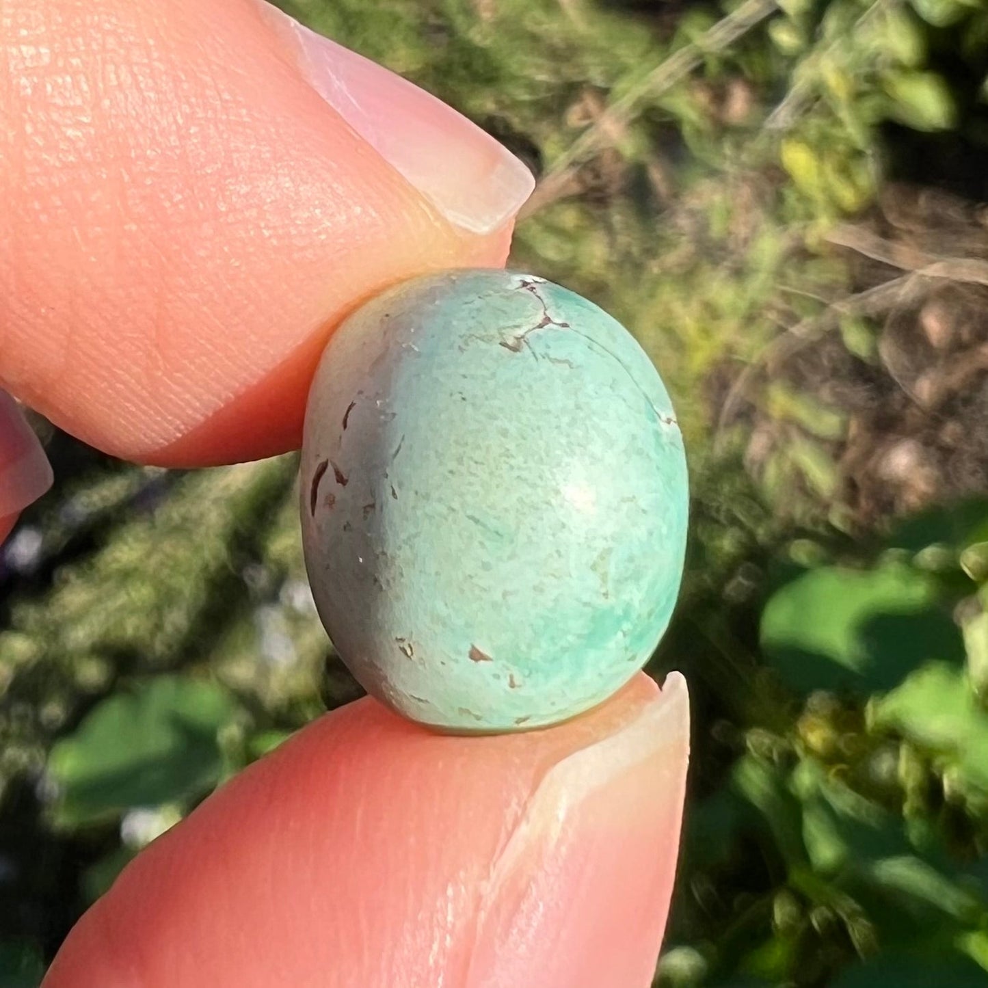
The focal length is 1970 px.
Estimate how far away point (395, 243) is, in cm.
7.7
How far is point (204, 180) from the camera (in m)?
0.075
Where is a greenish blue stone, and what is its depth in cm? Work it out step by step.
Location: (491, 500)
Edges: (468, 271), (515, 729)
Size in pixels = sqrt((515 - 468)^2 + (729 - 271)^2) = 460 px
Actual size: about 1.6 cm
Distance from the camera = focal length * actual size / size in pixels = 1970 * 1.6 / 460 = 6.9 cm
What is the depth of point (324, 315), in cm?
7.8
